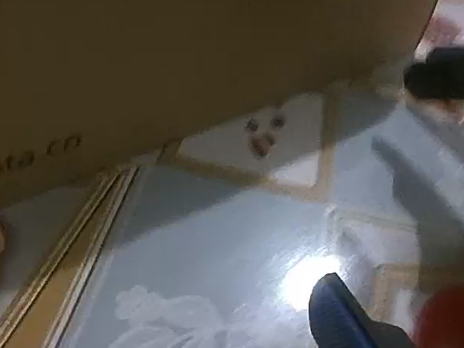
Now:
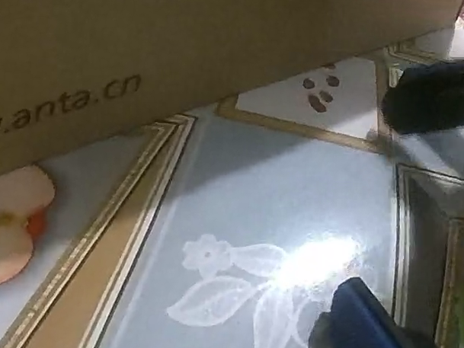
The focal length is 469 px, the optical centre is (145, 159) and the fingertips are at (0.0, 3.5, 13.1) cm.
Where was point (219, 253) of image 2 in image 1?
[148, 304]
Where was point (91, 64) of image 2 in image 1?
[31, 129]
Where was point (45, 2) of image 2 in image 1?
out of view
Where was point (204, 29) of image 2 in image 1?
[141, 87]
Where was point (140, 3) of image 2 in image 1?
[74, 72]
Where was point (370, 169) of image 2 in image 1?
[304, 217]
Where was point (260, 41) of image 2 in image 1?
[201, 91]
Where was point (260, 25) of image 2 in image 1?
[201, 77]
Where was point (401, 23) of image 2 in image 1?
[359, 52]
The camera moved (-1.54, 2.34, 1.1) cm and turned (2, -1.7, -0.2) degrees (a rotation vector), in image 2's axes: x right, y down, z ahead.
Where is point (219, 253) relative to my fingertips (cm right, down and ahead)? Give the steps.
In image 1: (148, 304)
Lens distortion: small
Without the rotation = (148, 304) rotated by (-2, 1.7, 0.2) degrees = (161, 322)
Shift in y = 322 - 253 = 69 px
Pixels from centre = 322 - 159 = 163 px
Depth = (focal length * move down - pixels from centre * move ahead) / shift = (469 * 2.34 - 163 * 1.1) / 69 = (1097.46 - 179.3) / 69 = 918.16 / 69 = 13.3 cm
Right of the camera = (x - centre x) * depth / focal length = (219 - 145) * 13.3 / 469 = 2.1 cm
Down from the camera = (y - centre y) * depth / focal length = (253 - 159) * 13.3 / 469 = 2.7 cm
Offset = (right, down, depth) - fingertips = (2.1, 2.7, 13.3) - (0.0, 3.5, 13.1) = (2.1, -0.8, 0.2) cm
Between the fingers? maybe
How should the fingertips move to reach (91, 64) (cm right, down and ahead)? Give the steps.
In image 1: (31, 129)
Lens distortion: small
Without the rotation = (31, 129) rotated by (-2, 1.7, 0.2) degrees = (46, 145)
Shift in y = 145 - 64 = 81 px
Pixels from centre = 145 - 159 = -14 px
Depth = (focal length * move down - pixels from centre * move ahead) / shift = (469 * 2.34 - (-14) * 1.1) / 81 = (1097.46 - (-15.4)) / 81 = 1112.86 / 81 = 13.7 cm
Right of the camera = (x - centre x) * depth / focal length = (91 - 145) * 13.7 / 469 = -1.6 cm
Down from the camera = (y - centre y) * depth / focal length = (64 - 159) * 13.7 / 469 = -2.8 cm
Offset = (right, down, depth) - fingertips = (-1.6, -2.8, 13.7) - (0.0, 3.5, 13.1) = (-1.6, -6.3, 0.6) cm
Between the fingers? no
